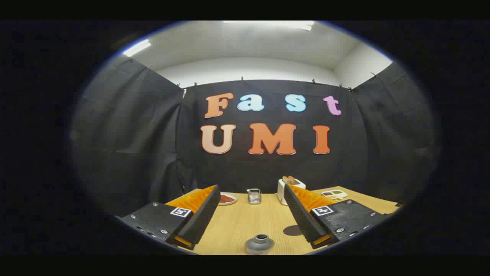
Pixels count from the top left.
> Roughly how far is the small white dish at pixel <335, 194> from the dark round coaster at pixel <292, 230> in the actual scene?
Close to 45.7cm.
> How far do you reckon the point at <261, 50> is from the wooden table at pixel <245, 222>?
188.4cm
> depth from camera for the wooden table at pixel <245, 222>
It's roughly 45.6cm from the lens.
> Pick the nearer of the small white dish at pixel <335, 194> and the dark round coaster at pixel <292, 230>.
That's the dark round coaster.
